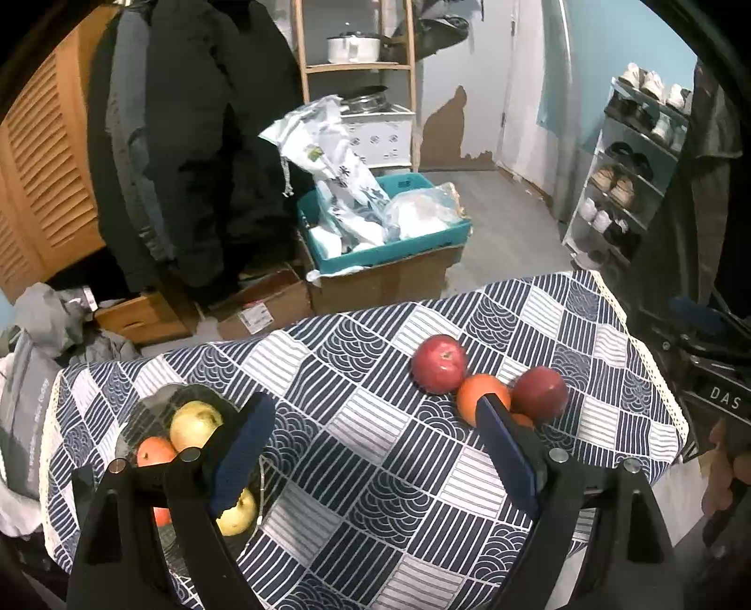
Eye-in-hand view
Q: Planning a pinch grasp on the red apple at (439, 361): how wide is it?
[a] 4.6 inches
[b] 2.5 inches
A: b
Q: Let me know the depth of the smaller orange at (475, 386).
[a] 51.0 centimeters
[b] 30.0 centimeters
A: b
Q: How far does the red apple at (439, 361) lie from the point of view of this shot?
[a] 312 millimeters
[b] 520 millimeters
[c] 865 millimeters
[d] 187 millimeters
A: a
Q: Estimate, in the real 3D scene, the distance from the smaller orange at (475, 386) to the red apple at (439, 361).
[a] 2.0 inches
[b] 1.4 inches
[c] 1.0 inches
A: a
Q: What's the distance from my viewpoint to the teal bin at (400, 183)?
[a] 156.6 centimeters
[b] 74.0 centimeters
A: b
